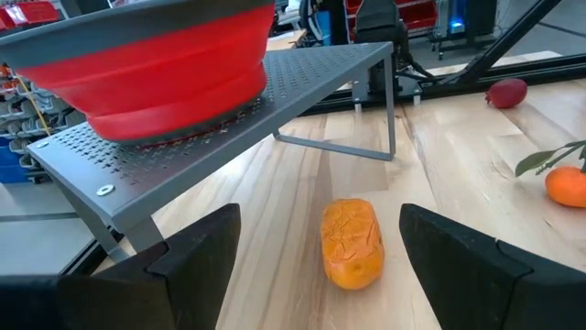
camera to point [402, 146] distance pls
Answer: 43.1 cm
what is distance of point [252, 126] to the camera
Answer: 20.1 cm
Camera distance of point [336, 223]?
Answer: 25.8 cm
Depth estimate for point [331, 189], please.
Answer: 38.0 cm
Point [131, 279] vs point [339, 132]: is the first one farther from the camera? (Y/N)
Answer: N
